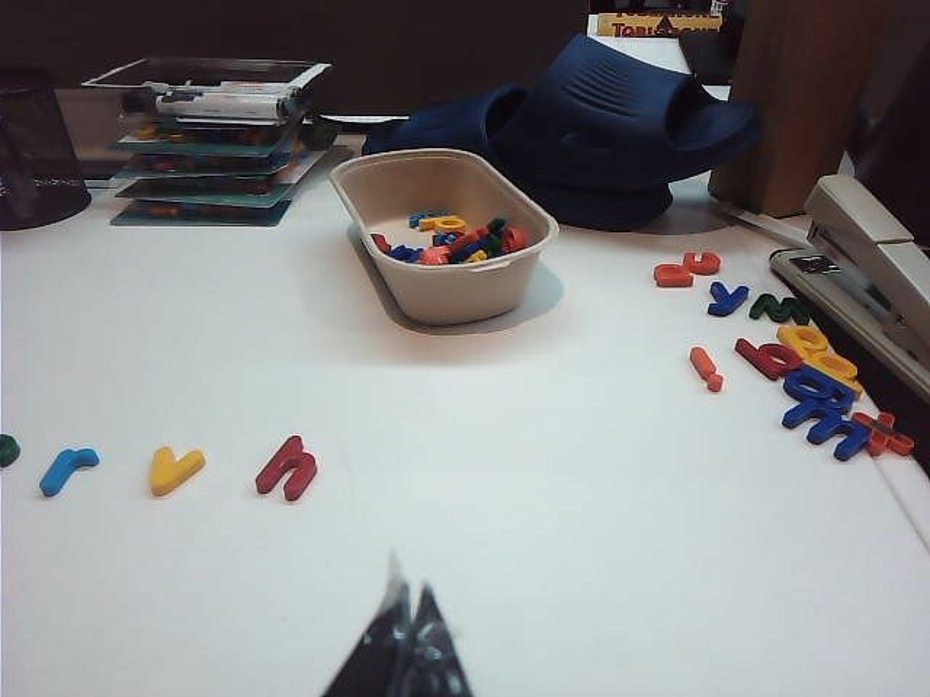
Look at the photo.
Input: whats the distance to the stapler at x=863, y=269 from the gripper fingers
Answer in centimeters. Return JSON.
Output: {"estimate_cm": 36.8}
